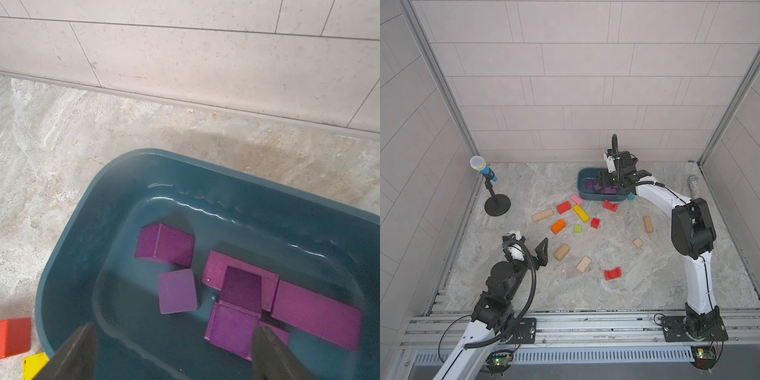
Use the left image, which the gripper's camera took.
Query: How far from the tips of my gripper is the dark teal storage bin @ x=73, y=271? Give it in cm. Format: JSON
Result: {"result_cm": 14.4}
